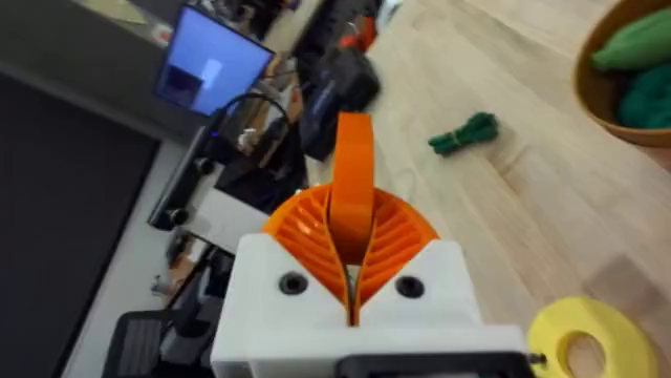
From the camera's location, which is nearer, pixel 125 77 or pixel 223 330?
pixel 223 330

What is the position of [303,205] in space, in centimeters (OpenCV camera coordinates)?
(-1.6, 1.0, 16.8)

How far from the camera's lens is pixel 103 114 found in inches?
119.80

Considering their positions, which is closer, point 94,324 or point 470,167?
point 470,167

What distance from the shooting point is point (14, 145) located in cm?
240.5

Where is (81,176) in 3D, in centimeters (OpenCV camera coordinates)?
(-170.5, -4.3, 252.3)

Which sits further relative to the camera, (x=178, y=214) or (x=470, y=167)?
(x=470, y=167)

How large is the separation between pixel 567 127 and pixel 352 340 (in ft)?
1.363

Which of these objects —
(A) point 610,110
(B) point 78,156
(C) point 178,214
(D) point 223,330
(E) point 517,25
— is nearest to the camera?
(D) point 223,330

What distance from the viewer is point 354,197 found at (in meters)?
0.165

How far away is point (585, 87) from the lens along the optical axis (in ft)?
1.046

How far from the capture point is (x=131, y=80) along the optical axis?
3.164 meters

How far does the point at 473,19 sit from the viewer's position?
25.71 inches

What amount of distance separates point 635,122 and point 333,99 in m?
0.602

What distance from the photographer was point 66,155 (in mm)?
2569

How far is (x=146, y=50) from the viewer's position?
3.072m

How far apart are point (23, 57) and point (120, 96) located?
26.32 inches

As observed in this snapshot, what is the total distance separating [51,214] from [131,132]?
1.035 m

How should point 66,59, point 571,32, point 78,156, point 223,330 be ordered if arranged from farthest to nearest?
1. point 66,59
2. point 78,156
3. point 571,32
4. point 223,330

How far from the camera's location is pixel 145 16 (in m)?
2.892

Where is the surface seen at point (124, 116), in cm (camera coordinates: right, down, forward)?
(-178.2, -55.8, 316.5)

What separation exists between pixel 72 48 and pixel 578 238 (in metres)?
3.602

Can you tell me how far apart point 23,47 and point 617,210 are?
3.758 meters
